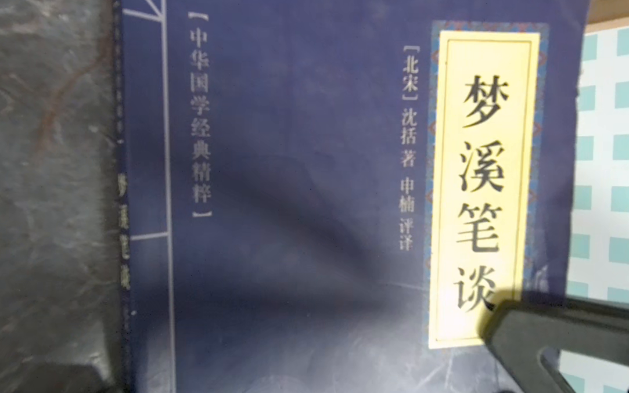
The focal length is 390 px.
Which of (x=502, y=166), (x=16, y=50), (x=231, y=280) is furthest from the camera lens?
(x=502, y=166)

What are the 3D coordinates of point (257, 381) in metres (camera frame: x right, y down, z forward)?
(-0.016, 0.048, 0.109)

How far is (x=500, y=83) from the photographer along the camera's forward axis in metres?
0.12

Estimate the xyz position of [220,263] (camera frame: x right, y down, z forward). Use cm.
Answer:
(-2.5, 1.6, 10.2)

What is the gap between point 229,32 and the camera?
0.10 m

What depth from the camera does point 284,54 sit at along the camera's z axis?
4.14 inches

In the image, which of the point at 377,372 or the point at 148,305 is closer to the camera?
the point at 148,305

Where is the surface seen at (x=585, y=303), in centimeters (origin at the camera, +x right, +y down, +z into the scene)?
(8.8, 3.3, 12.9)

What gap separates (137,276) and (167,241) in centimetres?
1.0

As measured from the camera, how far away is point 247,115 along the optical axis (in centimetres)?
10.2

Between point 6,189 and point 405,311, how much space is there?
0.11 metres

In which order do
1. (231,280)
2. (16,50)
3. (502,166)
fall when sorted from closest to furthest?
(16,50)
(231,280)
(502,166)

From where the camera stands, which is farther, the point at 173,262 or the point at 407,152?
the point at 407,152

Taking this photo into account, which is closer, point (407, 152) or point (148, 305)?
point (148, 305)

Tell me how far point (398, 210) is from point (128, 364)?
8.3 cm

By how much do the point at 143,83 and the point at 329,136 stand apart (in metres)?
0.05

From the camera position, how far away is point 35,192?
0.08 meters

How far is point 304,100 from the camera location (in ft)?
0.35

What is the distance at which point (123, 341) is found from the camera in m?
0.10

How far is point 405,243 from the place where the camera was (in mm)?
120

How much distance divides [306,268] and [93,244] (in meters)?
0.06

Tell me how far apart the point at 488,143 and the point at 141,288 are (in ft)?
0.35
